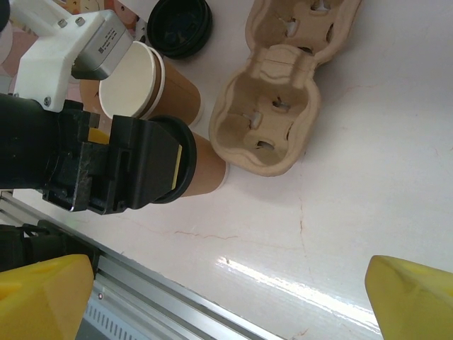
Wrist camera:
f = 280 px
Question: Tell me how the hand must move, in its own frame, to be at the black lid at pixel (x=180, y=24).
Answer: Left by 0.067 m, up by 0.080 m, forward by 0.361 m.

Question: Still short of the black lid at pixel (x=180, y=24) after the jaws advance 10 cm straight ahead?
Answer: Yes.

